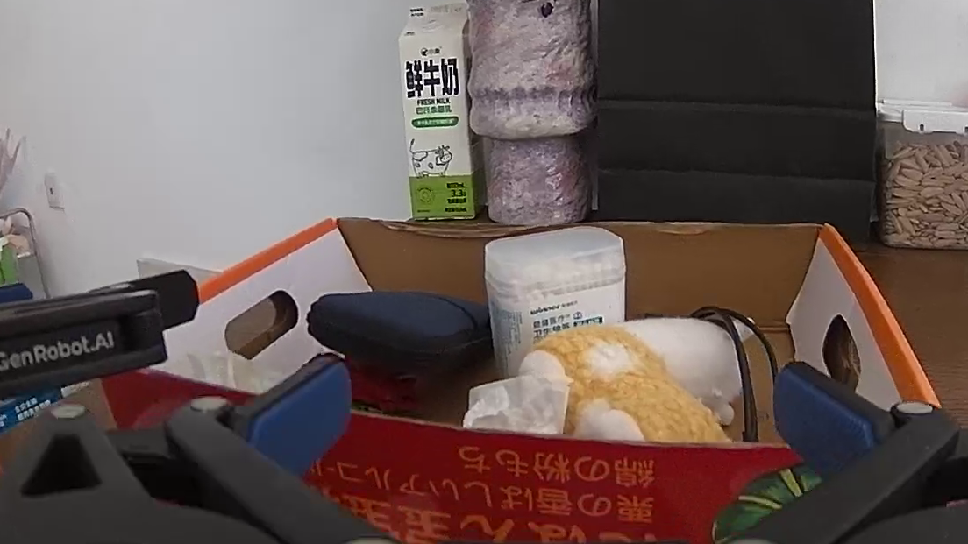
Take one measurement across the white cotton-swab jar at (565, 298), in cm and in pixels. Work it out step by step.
Physical size ≈ 6.7 cm
Edge pixels: (489, 310), (624, 289)
Size in pixels = √((624 - 489)² + (310 - 289)²) = 137 px
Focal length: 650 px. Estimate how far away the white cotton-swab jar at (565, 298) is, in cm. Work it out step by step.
Distance from the camera = focal length × physical size / size in pixels = 650 × 6.7 / 137 = 31.8 cm
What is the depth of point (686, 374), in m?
0.282
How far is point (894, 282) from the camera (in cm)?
46.8
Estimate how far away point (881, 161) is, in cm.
53.9
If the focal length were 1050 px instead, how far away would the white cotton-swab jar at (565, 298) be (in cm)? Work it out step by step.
Distance from the camera = focal length × physical size / size in pixels = 1050 × 6.7 / 137 = 51.4 cm
